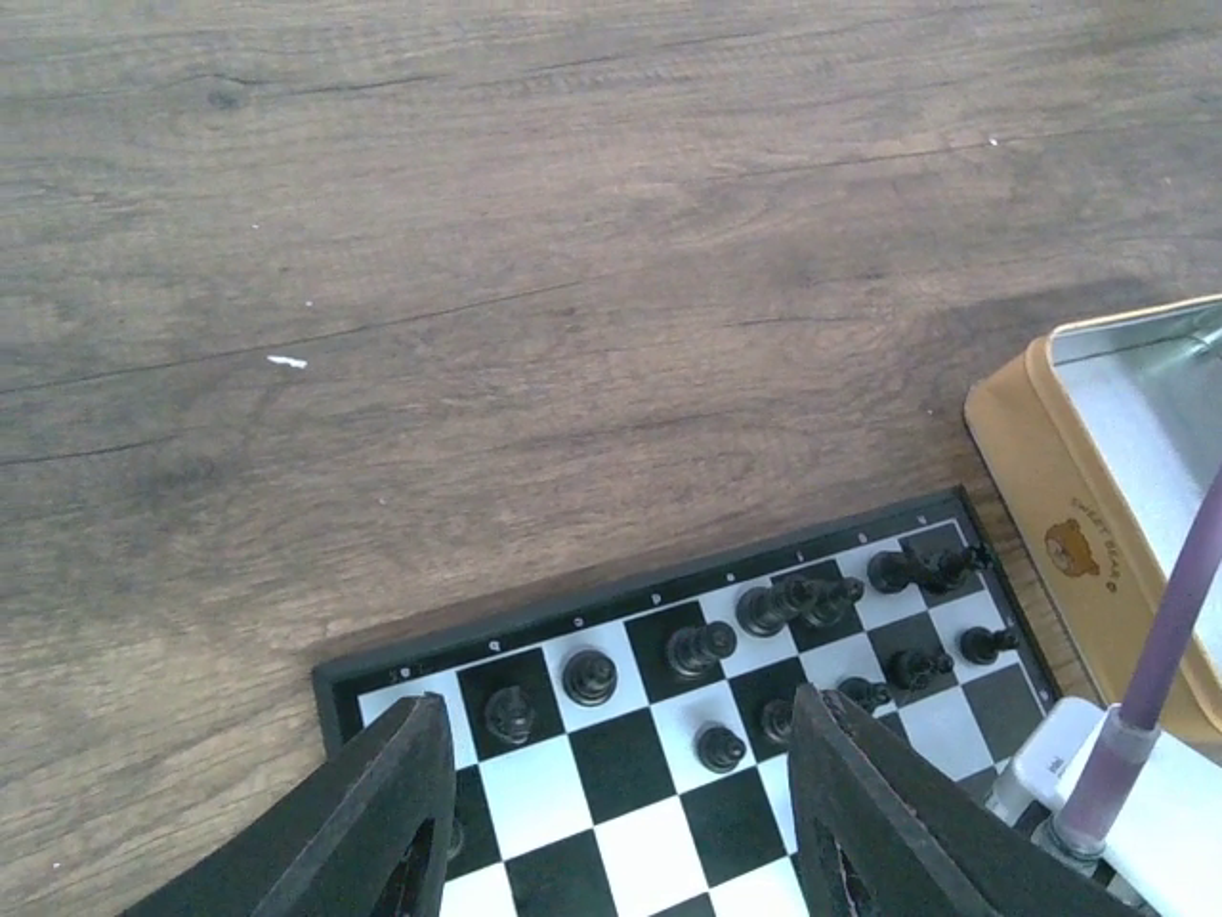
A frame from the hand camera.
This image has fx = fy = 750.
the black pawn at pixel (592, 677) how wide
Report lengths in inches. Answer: 0.8 in
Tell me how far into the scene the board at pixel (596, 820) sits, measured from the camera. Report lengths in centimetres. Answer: 25.3 cm
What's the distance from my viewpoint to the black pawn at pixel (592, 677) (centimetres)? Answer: 25.7 cm
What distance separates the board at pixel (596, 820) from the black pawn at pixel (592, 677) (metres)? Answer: 0.048 m
